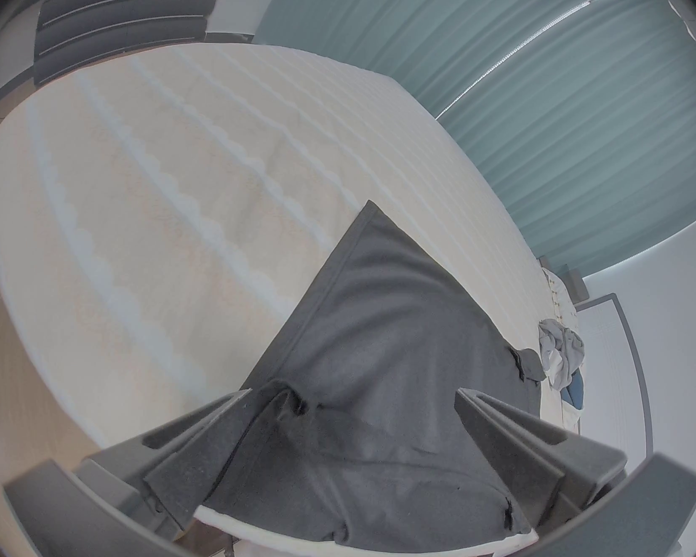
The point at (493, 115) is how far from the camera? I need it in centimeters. That's 100.5 centimeters.
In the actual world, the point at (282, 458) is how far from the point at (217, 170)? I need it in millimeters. I get 228 millimeters.
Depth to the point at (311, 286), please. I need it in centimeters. I'd say 17.6 centimeters.
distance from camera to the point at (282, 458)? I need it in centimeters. It's 10.9 centimeters away.
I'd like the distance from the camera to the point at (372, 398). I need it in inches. It's about 6.2 inches away.
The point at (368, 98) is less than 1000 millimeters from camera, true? Yes
